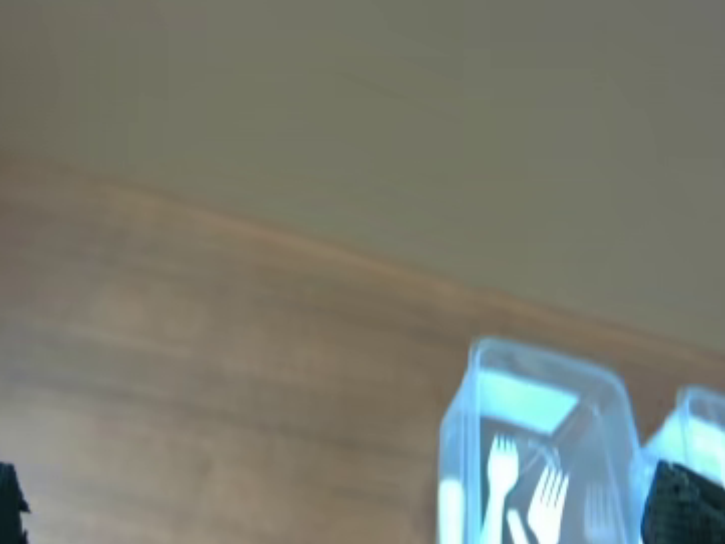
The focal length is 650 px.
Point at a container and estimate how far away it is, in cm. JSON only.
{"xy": [539, 436], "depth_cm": 58.1}
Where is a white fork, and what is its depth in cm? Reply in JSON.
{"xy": [503, 460], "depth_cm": 55.8}
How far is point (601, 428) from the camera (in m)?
0.532
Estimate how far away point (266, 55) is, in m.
0.567
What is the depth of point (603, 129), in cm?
56.6
